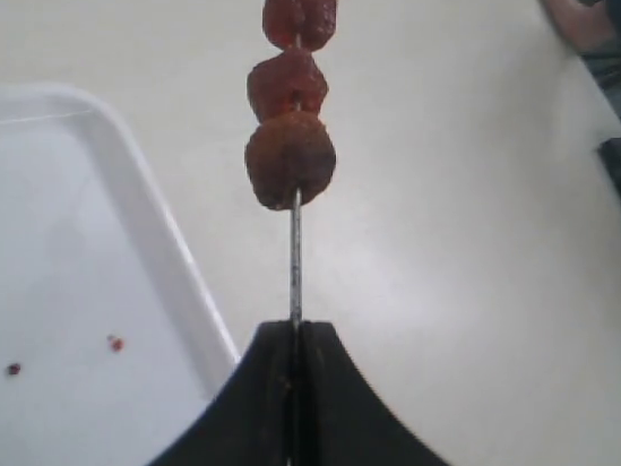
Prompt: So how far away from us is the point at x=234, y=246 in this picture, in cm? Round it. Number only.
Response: 28

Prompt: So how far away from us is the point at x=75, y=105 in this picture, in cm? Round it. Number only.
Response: 25

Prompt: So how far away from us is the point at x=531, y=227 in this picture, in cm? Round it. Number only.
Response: 49

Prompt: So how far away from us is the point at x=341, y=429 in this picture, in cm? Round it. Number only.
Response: 8

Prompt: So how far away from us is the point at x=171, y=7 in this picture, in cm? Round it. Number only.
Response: 31

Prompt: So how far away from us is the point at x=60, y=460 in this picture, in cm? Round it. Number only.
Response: 20

